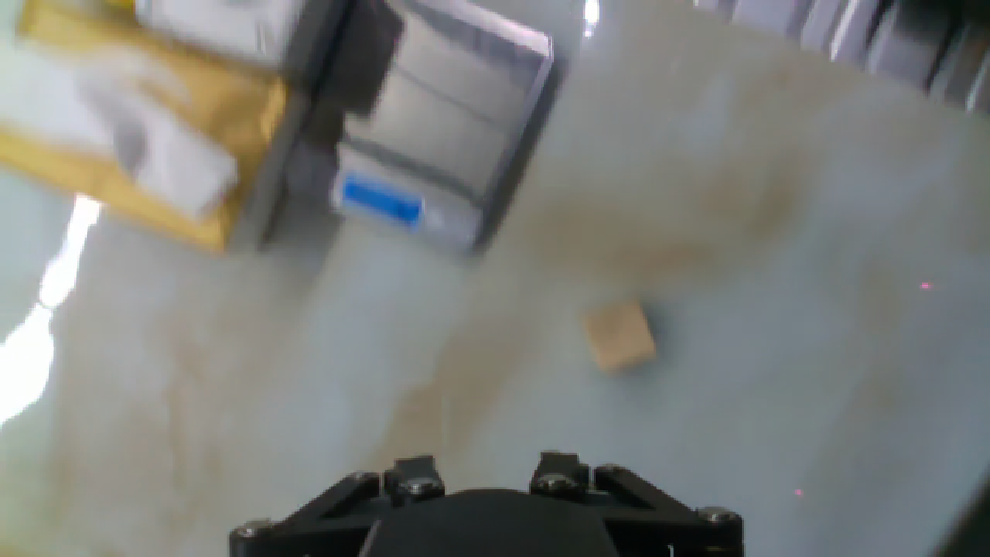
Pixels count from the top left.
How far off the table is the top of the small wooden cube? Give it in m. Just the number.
0.017

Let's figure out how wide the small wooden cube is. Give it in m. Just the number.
0.030

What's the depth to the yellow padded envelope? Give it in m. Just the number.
0.318

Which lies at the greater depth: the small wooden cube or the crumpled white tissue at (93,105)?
small wooden cube

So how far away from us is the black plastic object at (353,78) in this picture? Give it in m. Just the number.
0.361

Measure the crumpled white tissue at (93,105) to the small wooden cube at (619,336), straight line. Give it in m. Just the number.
0.264

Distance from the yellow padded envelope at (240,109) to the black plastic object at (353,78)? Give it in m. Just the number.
0.065

